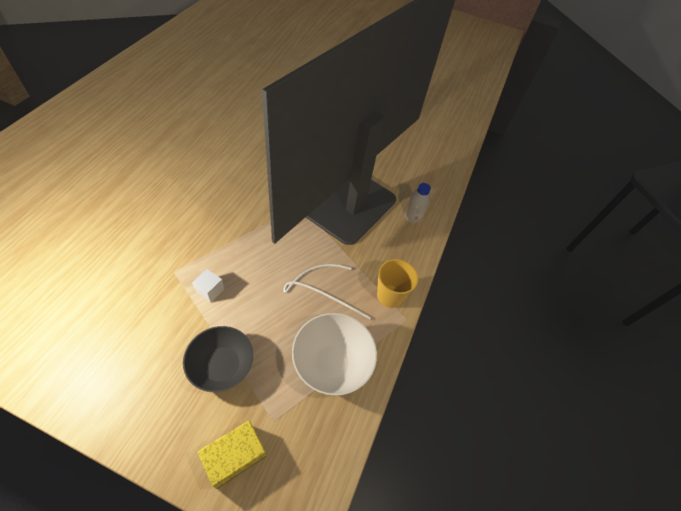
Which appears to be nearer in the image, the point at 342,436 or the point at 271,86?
the point at 271,86

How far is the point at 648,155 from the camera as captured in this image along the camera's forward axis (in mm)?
2314

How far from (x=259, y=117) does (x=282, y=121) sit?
676 millimetres

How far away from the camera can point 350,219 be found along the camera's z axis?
3.391 ft

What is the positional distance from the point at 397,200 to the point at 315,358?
0.49m

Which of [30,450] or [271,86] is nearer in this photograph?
[271,86]

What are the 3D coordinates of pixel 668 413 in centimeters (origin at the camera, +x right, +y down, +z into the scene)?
(118.1, 56.8, 147.4)

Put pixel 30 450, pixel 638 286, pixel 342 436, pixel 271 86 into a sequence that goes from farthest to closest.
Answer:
1. pixel 638 286
2. pixel 30 450
3. pixel 342 436
4. pixel 271 86

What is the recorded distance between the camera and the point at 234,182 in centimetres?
107.8

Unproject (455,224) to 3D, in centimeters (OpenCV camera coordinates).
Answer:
(53.0, -14.3, 188.1)

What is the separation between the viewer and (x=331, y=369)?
2.685 feet

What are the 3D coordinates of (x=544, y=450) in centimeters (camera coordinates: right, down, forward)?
(67.6, 64.8, 135.8)

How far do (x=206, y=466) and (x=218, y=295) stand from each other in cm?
34.2

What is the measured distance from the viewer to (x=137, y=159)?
1090 mm

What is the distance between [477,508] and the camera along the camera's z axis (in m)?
1.24

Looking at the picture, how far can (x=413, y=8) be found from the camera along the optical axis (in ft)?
2.43

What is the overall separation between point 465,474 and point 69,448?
3.983ft

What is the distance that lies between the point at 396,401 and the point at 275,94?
113.9 cm

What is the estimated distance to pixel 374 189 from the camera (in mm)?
1100

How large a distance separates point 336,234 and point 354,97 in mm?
348

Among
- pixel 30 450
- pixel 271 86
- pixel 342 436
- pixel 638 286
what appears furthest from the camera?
pixel 638 286

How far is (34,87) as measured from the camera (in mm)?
2124

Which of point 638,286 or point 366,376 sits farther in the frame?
point 638,286
